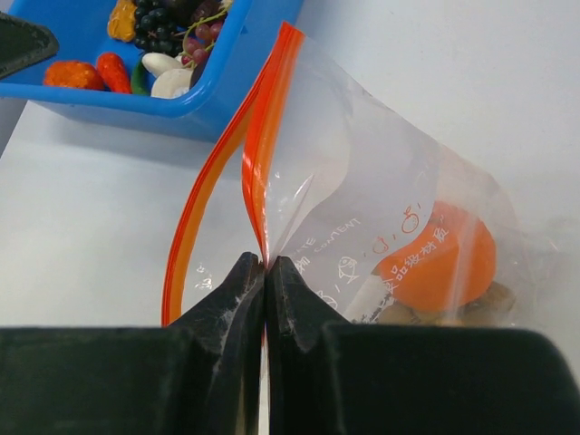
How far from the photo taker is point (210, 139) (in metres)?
0.449

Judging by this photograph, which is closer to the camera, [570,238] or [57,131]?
[570,238]

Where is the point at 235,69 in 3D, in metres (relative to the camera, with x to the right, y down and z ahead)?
(-0.051, -0.138, 0.360)

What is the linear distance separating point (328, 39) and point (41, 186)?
0.459m

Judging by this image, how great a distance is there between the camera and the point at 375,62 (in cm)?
41.9

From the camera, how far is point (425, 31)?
409 mm

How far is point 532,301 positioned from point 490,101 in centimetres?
18.0

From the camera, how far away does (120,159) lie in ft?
1.695

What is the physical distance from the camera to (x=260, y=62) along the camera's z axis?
1.326ft

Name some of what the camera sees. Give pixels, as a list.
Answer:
- bag (363, 208)

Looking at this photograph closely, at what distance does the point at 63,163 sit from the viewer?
0.560m

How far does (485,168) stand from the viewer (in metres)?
0.344

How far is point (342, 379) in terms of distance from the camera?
0.034 metres

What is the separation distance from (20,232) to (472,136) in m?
0.598

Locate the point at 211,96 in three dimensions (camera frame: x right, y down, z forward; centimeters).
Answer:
(-6.9, -10.7, 34.1)

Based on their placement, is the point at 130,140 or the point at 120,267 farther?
the point at 130,140

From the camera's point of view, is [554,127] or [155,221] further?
[155,221]

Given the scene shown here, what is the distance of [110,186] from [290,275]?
0.460 m
